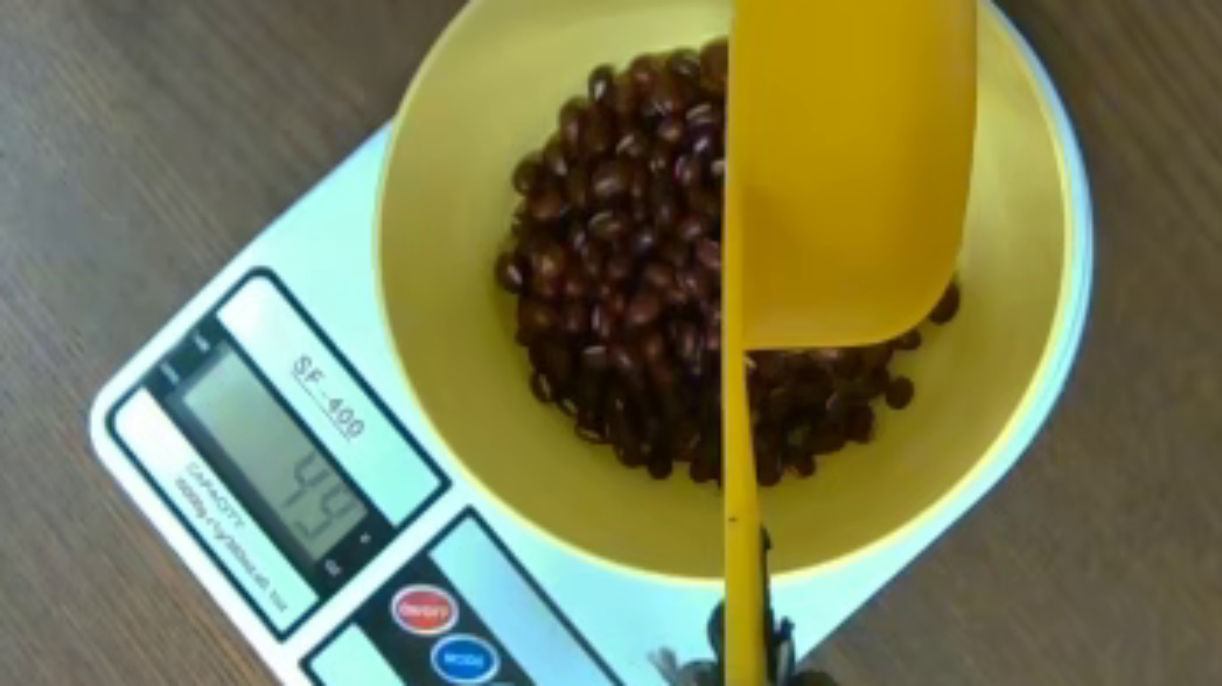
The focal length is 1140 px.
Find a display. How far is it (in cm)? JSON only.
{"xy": [281, 467], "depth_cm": 25.8}
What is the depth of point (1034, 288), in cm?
20.2
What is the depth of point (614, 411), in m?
0.23
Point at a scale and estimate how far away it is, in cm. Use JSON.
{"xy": [453, 642], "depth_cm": 25.3}
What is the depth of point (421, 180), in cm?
20.6
